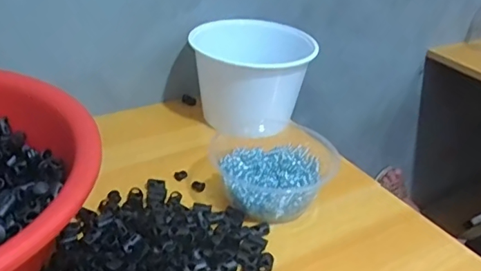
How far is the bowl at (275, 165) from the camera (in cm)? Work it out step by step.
Opposite edges: (212, 160), (340, 160)
True size ≈ 14.4 cm
Size in pixels = 340 − 212 = 128 px
Focal length ≈ 500 px
Distance = focal length × true size / size in pixels = 500 × 14.4 / 128 = 56.2 cm
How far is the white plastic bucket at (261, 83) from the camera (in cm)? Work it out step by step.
Opposite edges: (189, 45), (319, 45)
True size ≈ 17.5 cm
Size in pixels = 319 − 189 = 130 px
Distance = focal length × true size / size in pixels = 500 × 17.5 / 130 = 67.3 cm
